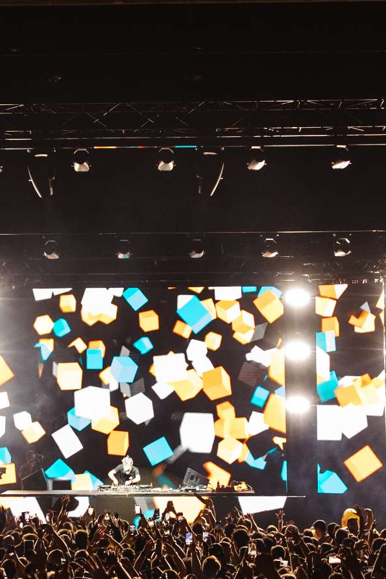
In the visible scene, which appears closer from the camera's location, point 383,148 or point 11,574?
point 11,574

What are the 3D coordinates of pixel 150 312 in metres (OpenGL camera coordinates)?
(-0.87, -0.48, -17.22)

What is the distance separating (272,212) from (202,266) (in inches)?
151

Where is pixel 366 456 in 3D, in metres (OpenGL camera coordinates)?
(3.37, -3.25, -16.53)

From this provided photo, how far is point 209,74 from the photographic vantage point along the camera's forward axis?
8.36m

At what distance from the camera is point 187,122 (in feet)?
31.7

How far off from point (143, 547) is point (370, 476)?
371 inches

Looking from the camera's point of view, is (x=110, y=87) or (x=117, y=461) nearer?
(x=110, y=87)

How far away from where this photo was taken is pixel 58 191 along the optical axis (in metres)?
11.0

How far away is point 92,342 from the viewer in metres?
17.1

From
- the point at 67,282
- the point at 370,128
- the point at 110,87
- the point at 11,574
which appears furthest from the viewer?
the point at 67,282

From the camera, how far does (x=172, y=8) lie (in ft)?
23.5

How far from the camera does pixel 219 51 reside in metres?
7.98

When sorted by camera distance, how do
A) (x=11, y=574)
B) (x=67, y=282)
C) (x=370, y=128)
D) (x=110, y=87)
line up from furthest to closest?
(x=67, y=282) > (x=370, y=128) > (x=110, y=87) > (x=11, y=574)

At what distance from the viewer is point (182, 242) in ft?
43.8

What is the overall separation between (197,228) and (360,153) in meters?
2.31

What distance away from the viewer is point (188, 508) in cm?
1567

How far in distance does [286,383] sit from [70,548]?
8795 mm

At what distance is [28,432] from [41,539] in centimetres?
952

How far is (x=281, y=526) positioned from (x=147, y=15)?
8.36m

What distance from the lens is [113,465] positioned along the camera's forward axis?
16.6 metres

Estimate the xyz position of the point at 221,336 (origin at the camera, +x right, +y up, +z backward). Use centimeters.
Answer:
(58, -97, -1713)

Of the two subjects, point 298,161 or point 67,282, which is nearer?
point 298,161
